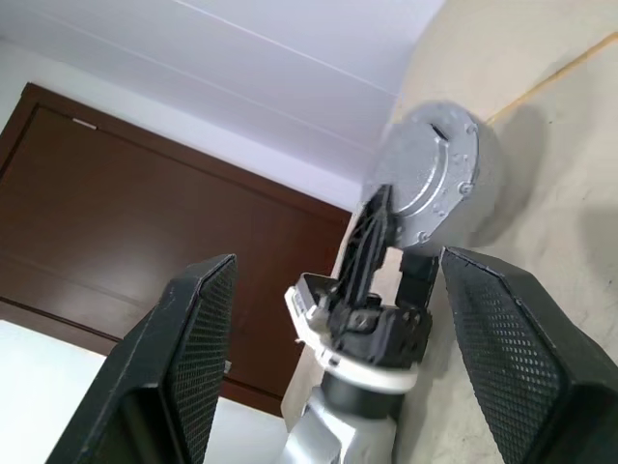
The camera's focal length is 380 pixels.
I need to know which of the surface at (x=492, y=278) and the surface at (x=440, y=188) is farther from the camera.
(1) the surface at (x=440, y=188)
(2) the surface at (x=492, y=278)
(1)
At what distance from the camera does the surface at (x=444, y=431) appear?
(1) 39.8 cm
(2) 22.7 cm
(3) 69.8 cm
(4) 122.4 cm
(2)
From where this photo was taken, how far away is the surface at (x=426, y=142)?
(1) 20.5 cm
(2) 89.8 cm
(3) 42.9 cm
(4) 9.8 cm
(1)
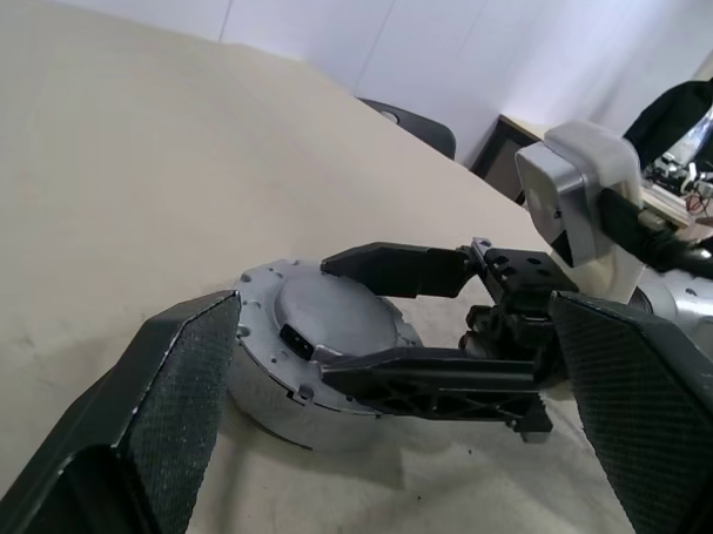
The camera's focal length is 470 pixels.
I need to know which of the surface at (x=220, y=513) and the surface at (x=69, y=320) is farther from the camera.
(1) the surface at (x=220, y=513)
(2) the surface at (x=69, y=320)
(2)
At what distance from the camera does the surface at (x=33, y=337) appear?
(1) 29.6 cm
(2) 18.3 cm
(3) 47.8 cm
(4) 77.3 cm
(2)
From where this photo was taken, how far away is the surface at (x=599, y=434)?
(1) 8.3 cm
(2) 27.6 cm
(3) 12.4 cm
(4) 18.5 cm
(1)
